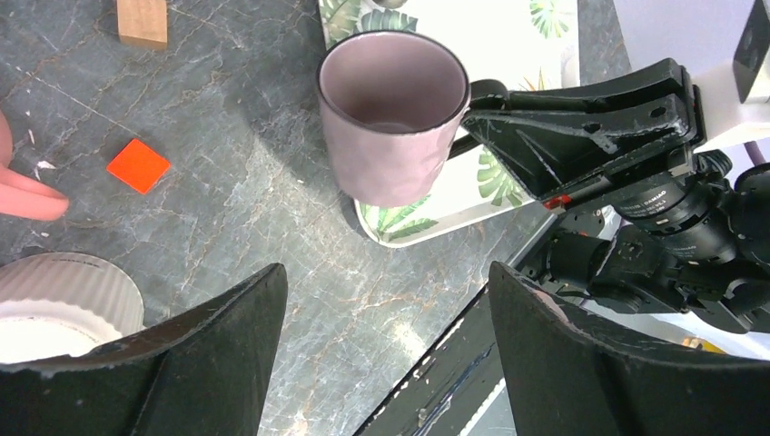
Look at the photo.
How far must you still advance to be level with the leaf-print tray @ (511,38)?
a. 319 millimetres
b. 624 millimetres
a
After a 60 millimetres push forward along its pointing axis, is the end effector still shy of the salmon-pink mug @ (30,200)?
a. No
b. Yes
a
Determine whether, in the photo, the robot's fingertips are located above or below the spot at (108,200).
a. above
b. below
b
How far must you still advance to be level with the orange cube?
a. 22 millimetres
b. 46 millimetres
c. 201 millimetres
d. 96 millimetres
d
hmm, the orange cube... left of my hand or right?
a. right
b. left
b
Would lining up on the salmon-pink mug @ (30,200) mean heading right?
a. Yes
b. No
b
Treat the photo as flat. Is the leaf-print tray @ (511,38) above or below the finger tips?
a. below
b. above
b
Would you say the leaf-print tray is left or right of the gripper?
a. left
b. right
b
